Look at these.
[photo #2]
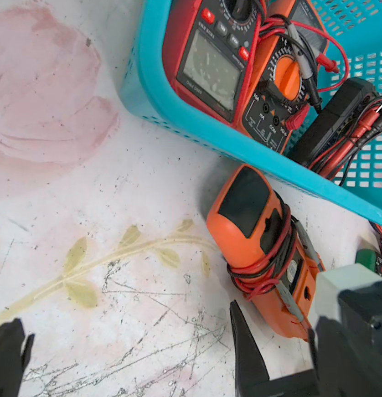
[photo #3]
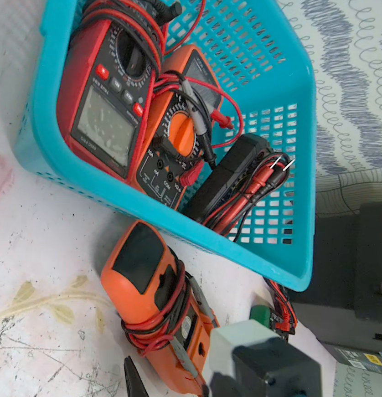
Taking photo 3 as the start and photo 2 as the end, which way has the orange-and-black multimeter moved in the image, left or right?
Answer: Right.
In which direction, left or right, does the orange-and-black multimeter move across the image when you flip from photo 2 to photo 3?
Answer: Left.
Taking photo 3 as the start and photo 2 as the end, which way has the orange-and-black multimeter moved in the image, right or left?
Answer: Right.
